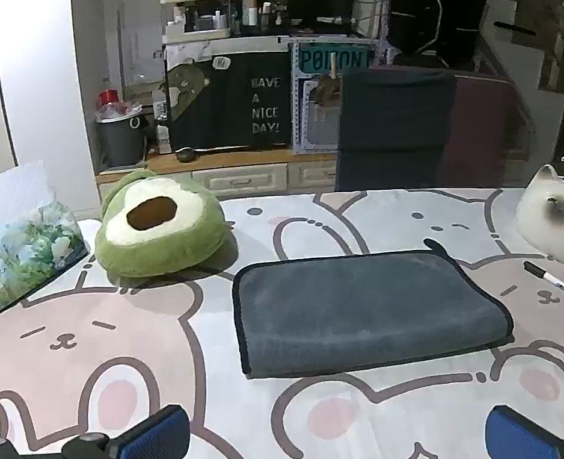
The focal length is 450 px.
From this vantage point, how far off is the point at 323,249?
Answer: 63.5 centimeters
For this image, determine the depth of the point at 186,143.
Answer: 231.0 centimeters
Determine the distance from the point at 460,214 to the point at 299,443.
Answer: 50.9 centimeters
